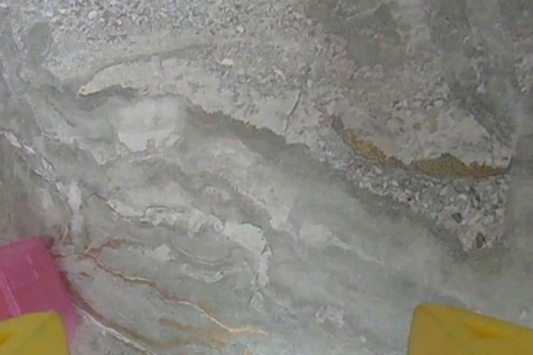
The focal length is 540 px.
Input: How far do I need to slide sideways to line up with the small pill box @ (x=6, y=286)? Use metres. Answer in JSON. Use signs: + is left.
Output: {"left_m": 0.067}
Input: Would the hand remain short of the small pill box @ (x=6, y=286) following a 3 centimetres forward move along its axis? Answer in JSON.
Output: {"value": true}
